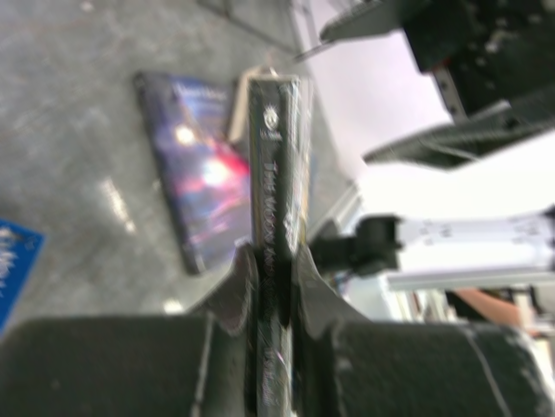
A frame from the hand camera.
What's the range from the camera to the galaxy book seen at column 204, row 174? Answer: 0.377 metres
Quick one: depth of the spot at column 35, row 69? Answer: 0.268 metres
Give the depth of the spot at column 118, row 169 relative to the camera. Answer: 0.312 metres
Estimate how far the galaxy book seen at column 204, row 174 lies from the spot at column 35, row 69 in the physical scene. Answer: 0.171 metres
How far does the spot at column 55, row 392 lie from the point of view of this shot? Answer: 0.030 metres
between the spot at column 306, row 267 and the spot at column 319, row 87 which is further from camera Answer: the spot at column 319, row 87
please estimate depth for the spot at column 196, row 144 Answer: 0.375 metres
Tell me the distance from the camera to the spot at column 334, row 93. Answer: 0.785 metres
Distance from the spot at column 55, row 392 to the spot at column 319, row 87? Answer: 0.825 metres
